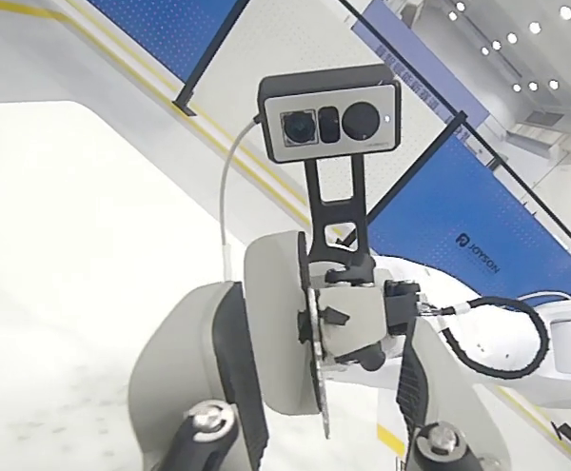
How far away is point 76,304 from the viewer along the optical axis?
397 millimetres

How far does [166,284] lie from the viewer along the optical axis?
50.2 cm

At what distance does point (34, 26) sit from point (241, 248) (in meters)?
2.472

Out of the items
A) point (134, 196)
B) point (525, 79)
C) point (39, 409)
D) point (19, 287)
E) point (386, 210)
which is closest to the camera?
point (39, 409)

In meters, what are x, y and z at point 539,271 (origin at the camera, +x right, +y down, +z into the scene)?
(1.776, 0.226, 3.032)

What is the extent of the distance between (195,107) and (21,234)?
2953mm

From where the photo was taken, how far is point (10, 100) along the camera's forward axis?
191.5cm

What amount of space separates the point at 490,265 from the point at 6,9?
311.7 centimetres

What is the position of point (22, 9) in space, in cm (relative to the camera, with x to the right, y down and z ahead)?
(-132.3, -112.3, 264.0)

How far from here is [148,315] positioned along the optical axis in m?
0.445

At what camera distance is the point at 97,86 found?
2569 millimetres

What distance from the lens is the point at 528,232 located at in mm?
2980

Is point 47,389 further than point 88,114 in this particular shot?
No

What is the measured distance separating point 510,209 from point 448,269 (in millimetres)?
576

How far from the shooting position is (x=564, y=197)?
5942 mm

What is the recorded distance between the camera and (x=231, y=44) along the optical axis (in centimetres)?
307.5

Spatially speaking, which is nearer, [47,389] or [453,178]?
[47,389]

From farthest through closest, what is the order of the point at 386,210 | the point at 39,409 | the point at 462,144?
the point at 386,210, the point at 462,144, the point at 39,409

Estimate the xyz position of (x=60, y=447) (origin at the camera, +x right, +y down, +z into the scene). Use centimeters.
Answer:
(-14.8, 13.6, 28.8)

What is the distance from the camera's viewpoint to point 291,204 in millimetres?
3295

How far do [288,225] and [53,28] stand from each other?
5.327ft

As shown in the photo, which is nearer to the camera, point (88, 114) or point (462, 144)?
point (88, 114)

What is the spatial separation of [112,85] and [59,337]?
2.604 m
